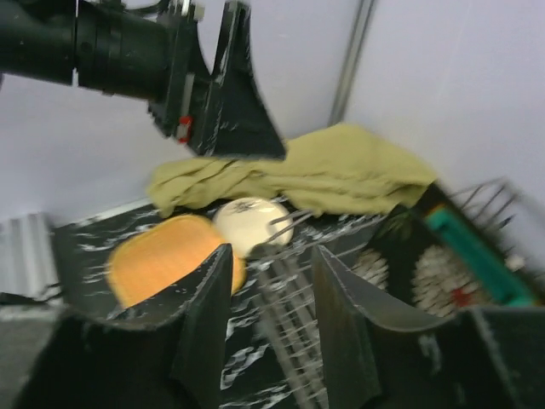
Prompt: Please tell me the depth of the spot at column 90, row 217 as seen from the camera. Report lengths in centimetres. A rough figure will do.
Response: About 66 centimetres

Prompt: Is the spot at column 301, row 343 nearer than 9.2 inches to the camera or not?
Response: Nope

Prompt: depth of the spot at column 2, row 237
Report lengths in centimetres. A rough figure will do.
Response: About 61 centimetres

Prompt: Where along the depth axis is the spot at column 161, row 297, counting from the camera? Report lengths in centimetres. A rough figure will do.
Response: About 9 centimetres

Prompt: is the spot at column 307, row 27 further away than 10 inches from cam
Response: Yep

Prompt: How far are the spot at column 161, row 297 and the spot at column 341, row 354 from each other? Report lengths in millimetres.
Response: About 48 millimetres

